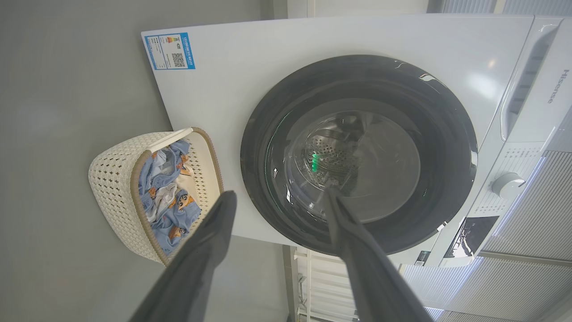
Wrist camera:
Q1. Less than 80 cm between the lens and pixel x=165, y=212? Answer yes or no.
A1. yes

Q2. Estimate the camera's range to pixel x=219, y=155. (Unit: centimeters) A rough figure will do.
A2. 57 cm

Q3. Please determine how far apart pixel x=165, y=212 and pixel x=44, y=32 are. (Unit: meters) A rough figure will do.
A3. 0.37 m

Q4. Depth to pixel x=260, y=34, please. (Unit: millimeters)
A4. 400 mm

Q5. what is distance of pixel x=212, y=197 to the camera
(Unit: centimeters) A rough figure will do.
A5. 60 cm

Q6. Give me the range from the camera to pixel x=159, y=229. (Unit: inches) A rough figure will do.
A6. 19 in

